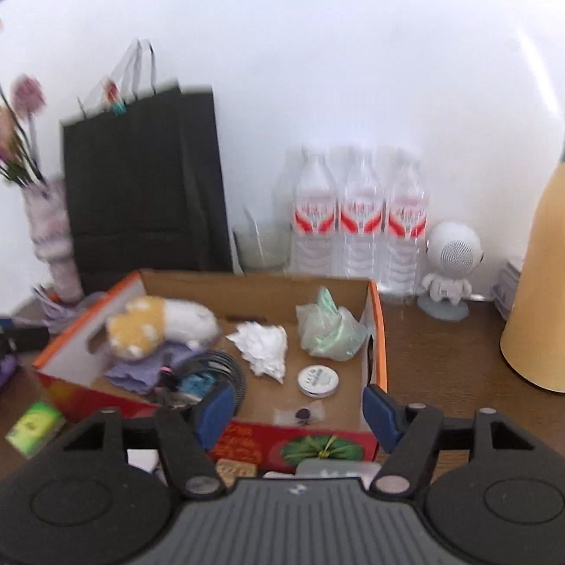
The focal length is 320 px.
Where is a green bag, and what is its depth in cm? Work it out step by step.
Location: (329, 330)
Edges: (300, 305), (353, 356)
Size in pixels = sqrt((353 - 300)^2 + (356 - 305)^2) = 74 px
True size: about 7.9 cm
Depth = focal length * true size / size in pixels = 320 * 7.9 / 74 = 34.2 cm
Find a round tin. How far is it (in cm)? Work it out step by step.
Location: (318, 380)
Edges: (297, 381), (339, 381)
Size in pixels = 339 - 297 = 42 px
True size: about 4.2 cm
Depth = focal length * true size / size in pixels = 320 * 4.2 / 42 = 32.0 cm
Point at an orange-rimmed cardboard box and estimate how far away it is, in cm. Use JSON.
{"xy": [379, 339], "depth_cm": 27.5}
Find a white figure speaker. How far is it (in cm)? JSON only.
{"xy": [450, 265], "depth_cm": 40.0}
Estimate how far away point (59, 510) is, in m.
0.039
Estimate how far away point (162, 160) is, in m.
0.347
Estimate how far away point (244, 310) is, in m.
0.419
